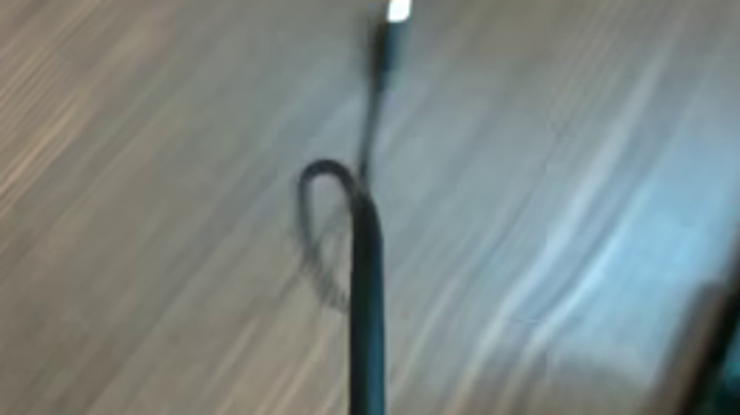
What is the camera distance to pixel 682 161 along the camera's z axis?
0.560 meters

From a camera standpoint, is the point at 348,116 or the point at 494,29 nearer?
the point at 348,116

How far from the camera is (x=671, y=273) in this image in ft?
1.752

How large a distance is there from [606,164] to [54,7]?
312mm

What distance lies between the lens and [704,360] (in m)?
0.526

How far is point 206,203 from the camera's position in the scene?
442 mm

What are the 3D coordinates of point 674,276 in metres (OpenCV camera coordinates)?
(0.179, 0.041, 0.534)

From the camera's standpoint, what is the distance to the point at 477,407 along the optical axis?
0.464 m

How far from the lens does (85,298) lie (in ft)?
1.340

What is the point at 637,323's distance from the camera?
0.516 m

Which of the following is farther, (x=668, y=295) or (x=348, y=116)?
(x=668, y=295)

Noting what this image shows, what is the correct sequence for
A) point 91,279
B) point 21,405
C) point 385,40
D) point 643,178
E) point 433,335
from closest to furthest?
point 21,405, point 91,279, point 433,335, point 385,40, point 643,178

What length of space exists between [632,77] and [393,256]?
20.3 centimetres

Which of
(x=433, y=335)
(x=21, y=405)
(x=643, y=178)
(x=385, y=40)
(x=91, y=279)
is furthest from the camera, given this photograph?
(x=643, y=178)

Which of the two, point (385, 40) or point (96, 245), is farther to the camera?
point (385, 40)

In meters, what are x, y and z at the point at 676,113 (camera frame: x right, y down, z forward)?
(0.190, -0.057, 0.568)

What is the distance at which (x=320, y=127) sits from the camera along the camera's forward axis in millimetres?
475

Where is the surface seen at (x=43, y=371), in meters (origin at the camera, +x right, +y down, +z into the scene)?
(-0.143, 0.072, 0.393)

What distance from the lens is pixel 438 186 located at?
0.492 meters

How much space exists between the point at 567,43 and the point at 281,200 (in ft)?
0.686

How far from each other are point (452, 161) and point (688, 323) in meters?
0.172

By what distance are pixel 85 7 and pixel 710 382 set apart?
383 mm

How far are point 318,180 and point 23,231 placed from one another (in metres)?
0.144
